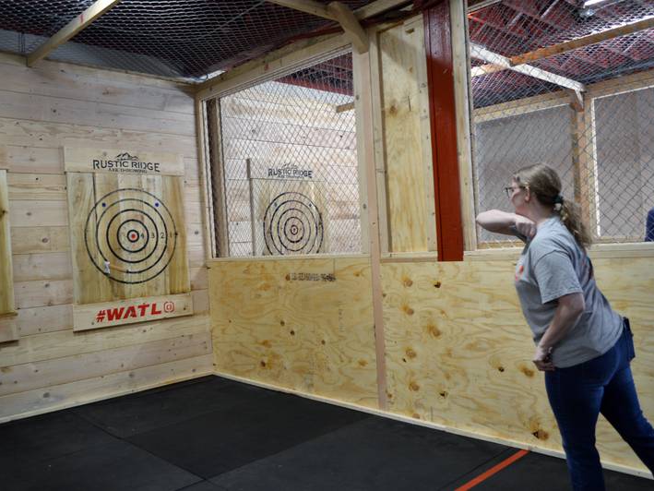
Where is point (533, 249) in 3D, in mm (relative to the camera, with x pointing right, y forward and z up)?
(600, 1701, -12)

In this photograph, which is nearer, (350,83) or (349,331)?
(349,331)

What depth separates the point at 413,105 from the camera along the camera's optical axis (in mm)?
3134

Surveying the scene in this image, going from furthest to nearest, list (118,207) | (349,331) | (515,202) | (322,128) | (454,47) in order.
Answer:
(322,128), (118,207), (349,331), (454,47), (515,202)

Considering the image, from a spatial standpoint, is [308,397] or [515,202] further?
[308,397]

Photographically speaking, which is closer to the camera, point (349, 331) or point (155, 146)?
point (349, 331)

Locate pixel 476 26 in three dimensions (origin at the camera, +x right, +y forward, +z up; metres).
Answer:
(0.93, 3.66, 1.37)

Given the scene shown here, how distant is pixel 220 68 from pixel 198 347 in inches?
84.5

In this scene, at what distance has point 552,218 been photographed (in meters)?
1.79

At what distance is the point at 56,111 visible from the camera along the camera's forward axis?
395cm

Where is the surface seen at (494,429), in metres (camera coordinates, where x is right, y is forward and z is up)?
(0.81, 2.83, -0.89)

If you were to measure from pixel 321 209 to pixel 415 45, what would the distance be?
2.19m

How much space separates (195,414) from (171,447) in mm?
541

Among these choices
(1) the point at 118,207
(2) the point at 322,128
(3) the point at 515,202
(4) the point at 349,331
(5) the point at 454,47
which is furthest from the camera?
(2) the point at 322,128

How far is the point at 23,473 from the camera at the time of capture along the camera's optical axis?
9.24ft

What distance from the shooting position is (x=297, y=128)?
505 cm

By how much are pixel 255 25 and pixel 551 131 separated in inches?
129

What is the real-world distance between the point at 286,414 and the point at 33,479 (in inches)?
52.8

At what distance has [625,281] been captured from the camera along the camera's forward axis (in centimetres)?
237

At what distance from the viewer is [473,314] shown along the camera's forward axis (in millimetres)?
2854

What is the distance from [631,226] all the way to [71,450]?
5.02m

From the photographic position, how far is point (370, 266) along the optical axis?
3.36 metres

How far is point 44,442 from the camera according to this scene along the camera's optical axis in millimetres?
3242
